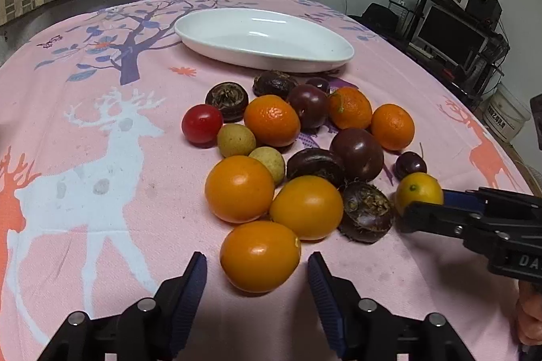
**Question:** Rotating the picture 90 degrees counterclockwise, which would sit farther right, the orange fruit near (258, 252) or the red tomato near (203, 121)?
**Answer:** the orange fruit

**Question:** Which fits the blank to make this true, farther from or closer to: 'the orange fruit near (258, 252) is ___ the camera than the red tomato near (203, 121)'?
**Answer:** closer to

